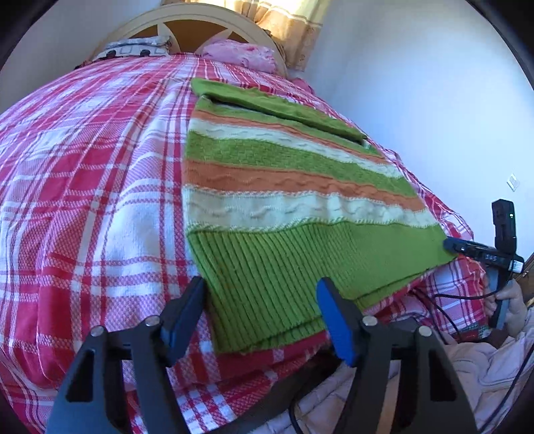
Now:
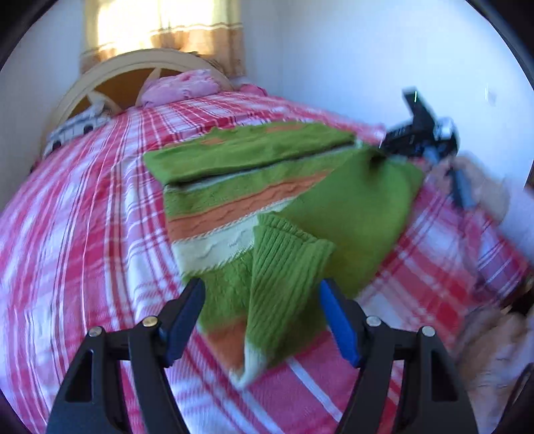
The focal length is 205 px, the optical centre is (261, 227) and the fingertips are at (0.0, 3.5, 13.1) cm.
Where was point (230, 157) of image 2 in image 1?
[258, 102]
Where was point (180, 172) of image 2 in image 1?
[217, 92]
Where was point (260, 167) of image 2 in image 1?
[278, 116]
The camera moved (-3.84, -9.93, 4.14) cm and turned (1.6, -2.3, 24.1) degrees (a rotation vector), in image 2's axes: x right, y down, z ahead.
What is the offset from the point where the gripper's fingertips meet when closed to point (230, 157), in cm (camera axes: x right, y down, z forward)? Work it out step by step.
In image 1: (258, 102)
Lens distortion: too large to triangulate
Depth: about 30.4 cm
Right of the camera: about -4.9 cm
Down from the camera: about -11.1 cm
Offset = (right, down, depth) - fingertips = (-4.9, -11.1, 30.4) - (0.0, 3.5, 13.1) = (-4.9, -14.6, 17.3) cm
Is that point where the fingertips would close? no
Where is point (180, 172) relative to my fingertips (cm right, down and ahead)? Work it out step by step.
In image 1: (217, 92)
Lens distortion: too large to triangulate
Depth: about 26.1 cm
Right of the camera: about -11.2 cm
Down from the camera: about -7.7 cm
Offset = (right, down, depth) - fingertips = (-11.2, -7.7, 26.1) - (0.0, 3.5, 13.1) = (-11.2, -11.2, 13.0) cm
Is that point where the fingertips would close? no
